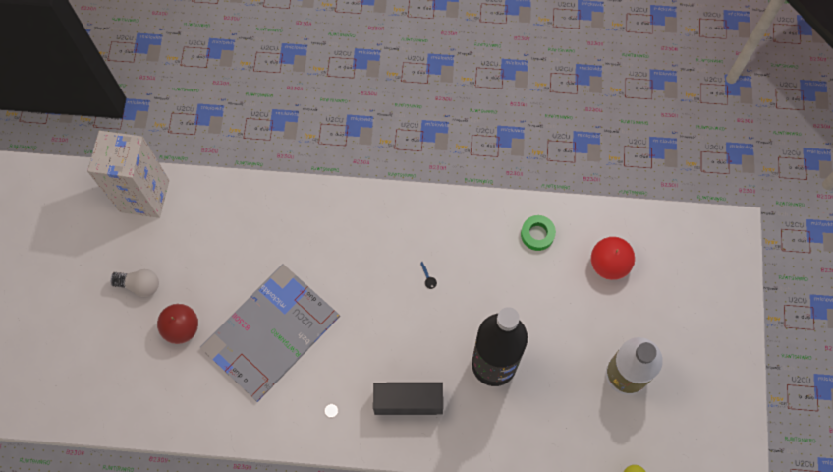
As for the bottle at x=634, y=366 and the spot at x=761, y=8, the farther away is the spot at x=761, y=8.
As for the spot at x=585, y=189 and the block at x=408, y=398, the farther away is the spot at x=585, y=189.
As for the bulb at x=137, y=281 and the spot at x=86, y=140, the farther away is the spot at x=86, y=140.
